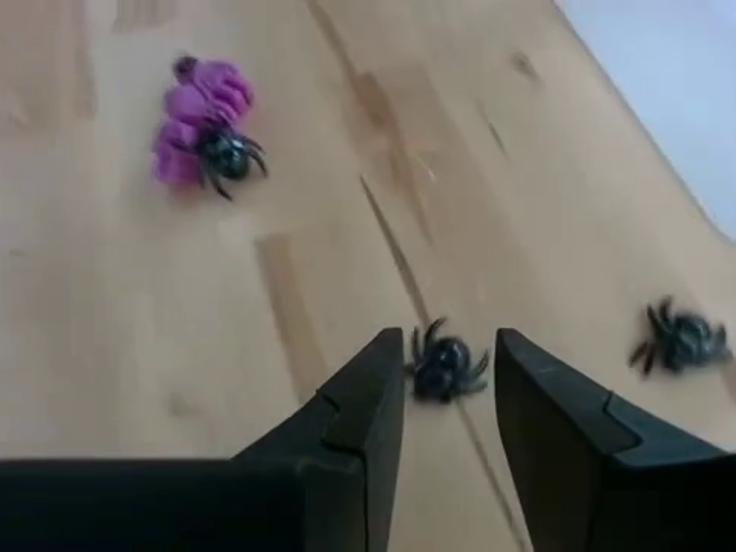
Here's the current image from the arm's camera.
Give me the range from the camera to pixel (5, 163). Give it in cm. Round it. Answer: approx. 20 cm
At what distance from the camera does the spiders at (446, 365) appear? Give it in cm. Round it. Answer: approx. 15 cm
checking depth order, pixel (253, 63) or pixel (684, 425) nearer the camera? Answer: pixel (684, 425)
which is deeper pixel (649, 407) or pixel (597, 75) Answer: pixel (597, 75)
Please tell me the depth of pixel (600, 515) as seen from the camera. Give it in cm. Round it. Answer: approx. 6 cm
